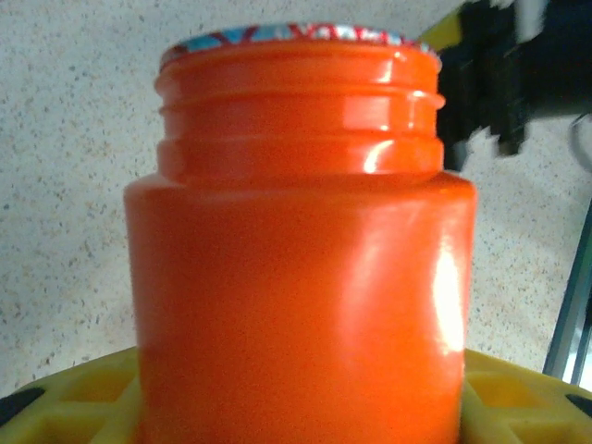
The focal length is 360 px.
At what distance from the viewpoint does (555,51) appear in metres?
0.171

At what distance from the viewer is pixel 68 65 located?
0.258 m

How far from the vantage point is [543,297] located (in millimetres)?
334

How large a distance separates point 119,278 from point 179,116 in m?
0.204

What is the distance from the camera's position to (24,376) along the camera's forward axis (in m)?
0.196

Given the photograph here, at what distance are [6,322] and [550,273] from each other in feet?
1.432

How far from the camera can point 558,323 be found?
33.0 cm

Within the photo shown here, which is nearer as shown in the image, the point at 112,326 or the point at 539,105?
the point at 539,105

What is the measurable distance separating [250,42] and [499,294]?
342 mm

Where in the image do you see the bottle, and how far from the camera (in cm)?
(296, 277), 4.6 cm

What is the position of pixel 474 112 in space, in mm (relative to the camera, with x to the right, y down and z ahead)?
(88, -54, 177)

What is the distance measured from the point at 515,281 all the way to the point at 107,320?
1.104ft

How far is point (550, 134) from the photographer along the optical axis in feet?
1.367

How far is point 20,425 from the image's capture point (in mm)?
52

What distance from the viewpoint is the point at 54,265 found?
0.217 meters

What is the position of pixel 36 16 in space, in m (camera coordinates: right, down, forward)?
(-0.190, -0.150, 0.261)

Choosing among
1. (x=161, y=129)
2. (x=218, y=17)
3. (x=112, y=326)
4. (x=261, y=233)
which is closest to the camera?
(x=261, y=233)

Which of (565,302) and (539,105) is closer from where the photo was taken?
(539,105)
